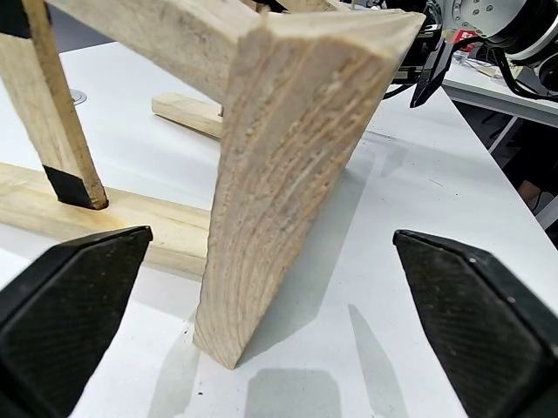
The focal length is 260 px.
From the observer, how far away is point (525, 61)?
28.2 centimetres

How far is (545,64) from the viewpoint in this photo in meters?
0.277

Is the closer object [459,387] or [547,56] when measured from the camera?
[459,387]

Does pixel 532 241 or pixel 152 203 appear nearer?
pixel 152 203

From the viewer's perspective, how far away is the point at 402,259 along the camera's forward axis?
3.68 inches

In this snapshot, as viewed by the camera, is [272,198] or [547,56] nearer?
[272,198]

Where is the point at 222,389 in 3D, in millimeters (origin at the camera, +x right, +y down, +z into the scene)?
(-26, 78, 123)

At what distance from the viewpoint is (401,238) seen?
0.092 metres

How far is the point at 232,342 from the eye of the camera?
0.118 m

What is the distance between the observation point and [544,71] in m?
0.287

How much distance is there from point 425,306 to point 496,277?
26 millimetres

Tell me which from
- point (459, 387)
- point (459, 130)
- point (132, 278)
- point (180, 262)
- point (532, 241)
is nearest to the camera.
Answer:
point (459, 387)

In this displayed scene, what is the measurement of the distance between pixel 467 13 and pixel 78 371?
384 mm

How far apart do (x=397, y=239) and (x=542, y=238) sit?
10.73 inches

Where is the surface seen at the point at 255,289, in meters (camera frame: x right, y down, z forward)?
(-0.009, 0.025, 0.097)

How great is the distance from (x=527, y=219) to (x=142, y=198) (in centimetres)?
37.0

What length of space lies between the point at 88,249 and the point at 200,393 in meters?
0.089

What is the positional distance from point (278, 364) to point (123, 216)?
0.412 feet

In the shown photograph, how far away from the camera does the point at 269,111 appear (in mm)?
56

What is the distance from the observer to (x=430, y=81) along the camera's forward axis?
253 mm

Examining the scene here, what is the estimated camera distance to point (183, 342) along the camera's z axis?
13.5 centimetres

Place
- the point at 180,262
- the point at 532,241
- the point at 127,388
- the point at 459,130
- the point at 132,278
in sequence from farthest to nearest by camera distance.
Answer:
the point at 459,130, the point at 532,241, the point at 180,262, the point at 127,388, the point at 132,278

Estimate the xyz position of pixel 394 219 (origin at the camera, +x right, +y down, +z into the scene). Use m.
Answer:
(0.107, -0.003, 0.245)
